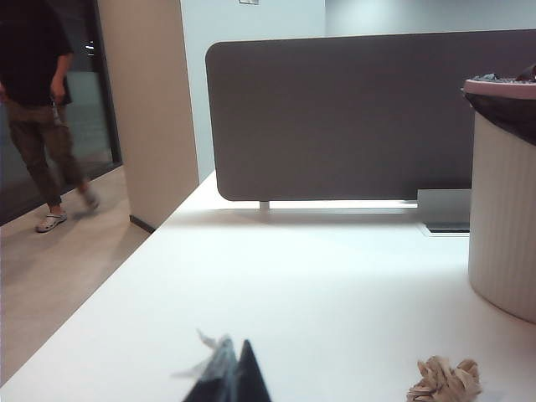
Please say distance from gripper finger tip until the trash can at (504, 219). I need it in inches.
16.7

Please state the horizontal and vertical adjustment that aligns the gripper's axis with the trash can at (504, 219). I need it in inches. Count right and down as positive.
10.3, 5.7

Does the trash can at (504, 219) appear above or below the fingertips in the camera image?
above

